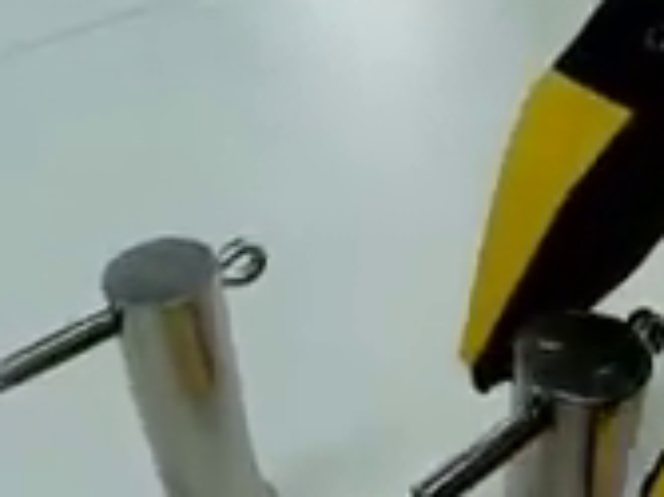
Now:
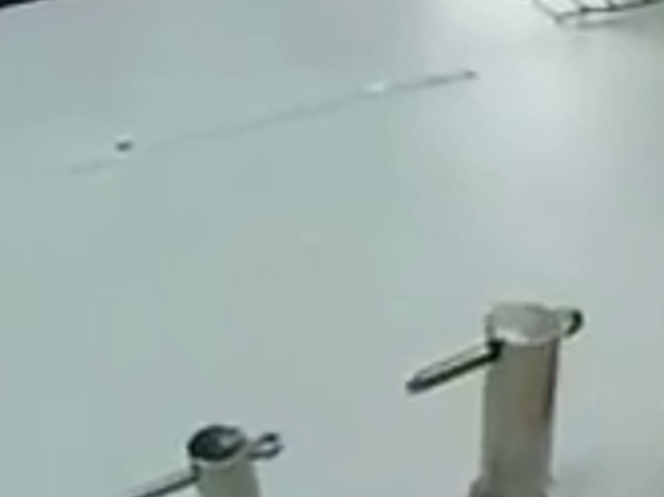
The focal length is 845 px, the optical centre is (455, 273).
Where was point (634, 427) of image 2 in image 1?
[403, 396]
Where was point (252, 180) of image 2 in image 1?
out of view
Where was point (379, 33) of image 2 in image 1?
out of view
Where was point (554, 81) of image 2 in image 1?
out of view
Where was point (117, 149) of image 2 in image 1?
out of view
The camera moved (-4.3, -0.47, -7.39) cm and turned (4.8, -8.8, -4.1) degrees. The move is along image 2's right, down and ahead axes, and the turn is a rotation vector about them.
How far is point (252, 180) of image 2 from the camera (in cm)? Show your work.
Same point in image 1: out of view, so can't triangulate
Depth ≈ 43.4 cm
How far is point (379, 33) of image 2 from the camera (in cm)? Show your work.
Same point in image 1: out of view, so can't triangulate
Depth ≈ 69.4 cm
